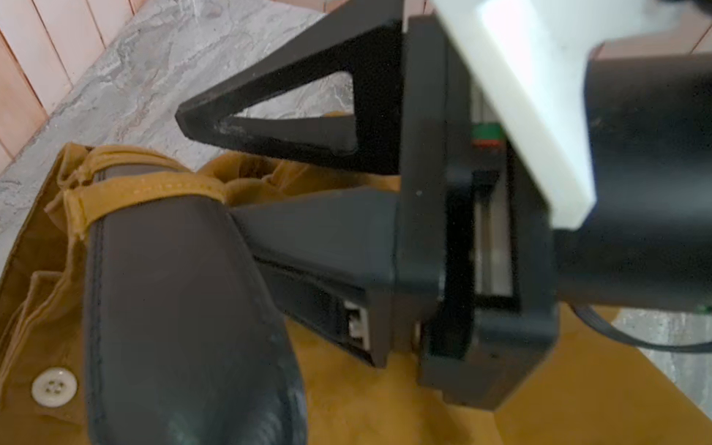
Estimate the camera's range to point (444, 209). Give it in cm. 10.8 cm
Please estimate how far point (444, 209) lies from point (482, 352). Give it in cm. 2.6 cm
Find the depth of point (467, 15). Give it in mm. 68 mm
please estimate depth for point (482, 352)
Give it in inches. 4.0 in
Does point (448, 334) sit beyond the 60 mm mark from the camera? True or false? true
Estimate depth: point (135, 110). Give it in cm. 50.4 cm
